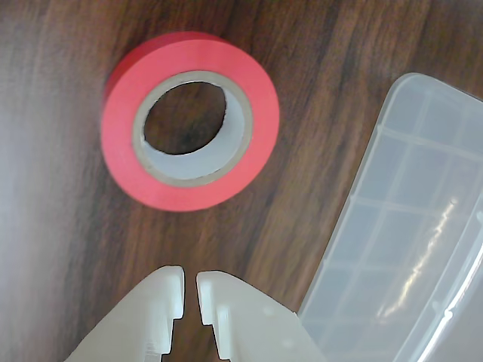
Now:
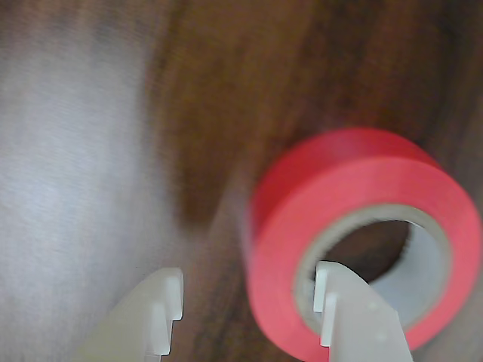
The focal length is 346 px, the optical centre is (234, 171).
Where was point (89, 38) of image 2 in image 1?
out of view
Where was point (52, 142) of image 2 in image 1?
out of view
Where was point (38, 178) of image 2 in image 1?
out of view
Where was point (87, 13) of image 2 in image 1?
out of view
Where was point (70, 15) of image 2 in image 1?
out of view
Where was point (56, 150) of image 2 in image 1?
out of view
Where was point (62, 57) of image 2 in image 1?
out of view
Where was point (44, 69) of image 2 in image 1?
out of view
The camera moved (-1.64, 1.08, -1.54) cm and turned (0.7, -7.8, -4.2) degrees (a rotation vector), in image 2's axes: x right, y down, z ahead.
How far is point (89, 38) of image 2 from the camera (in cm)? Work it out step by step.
In image 1: out of view, so can't triangulate
Depth by eye ≈ 12.1 cm
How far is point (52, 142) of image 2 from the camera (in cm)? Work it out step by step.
In image 1: out of view, so can't triangulate
Depth by eye ≈ 13.5 cm
